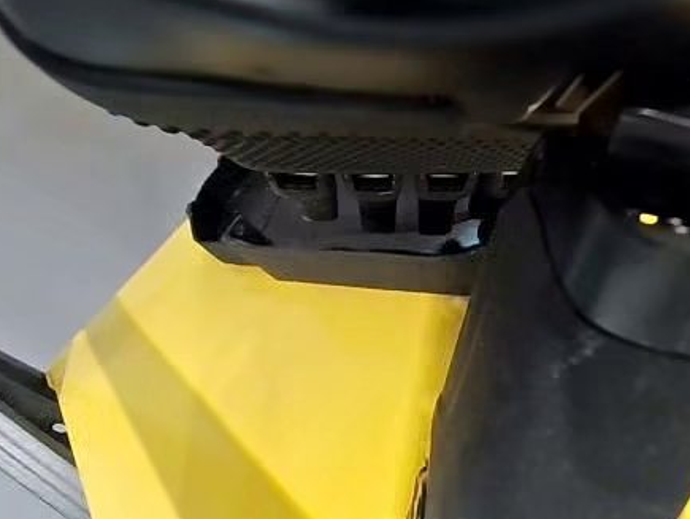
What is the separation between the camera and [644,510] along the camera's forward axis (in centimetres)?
6.5

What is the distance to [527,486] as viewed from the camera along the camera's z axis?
7.0 cm

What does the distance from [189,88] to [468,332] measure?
54 mm

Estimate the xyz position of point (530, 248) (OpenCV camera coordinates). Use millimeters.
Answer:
(25, -1, 62)

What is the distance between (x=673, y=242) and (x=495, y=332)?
2.8 cm

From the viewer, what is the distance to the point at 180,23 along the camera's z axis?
0.176ft

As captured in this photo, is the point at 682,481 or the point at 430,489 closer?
the point at 682,481

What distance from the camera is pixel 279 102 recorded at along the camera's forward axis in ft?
0.204

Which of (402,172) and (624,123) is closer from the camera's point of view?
(624,123)

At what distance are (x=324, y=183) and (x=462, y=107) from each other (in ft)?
0.190

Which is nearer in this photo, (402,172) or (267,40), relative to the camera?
(267,40)

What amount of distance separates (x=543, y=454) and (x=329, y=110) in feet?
0.189

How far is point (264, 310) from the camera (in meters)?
0.191

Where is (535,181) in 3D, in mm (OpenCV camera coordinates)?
(26, -11, 62)

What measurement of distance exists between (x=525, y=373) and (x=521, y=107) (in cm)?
3.7

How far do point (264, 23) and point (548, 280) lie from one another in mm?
46

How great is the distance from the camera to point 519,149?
0.070m

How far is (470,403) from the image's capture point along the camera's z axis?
0.076 m

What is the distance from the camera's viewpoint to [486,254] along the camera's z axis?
0.237ft

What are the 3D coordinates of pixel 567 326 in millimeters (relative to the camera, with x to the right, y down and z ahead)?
(29, 9, 59)

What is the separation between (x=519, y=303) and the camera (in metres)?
0.065
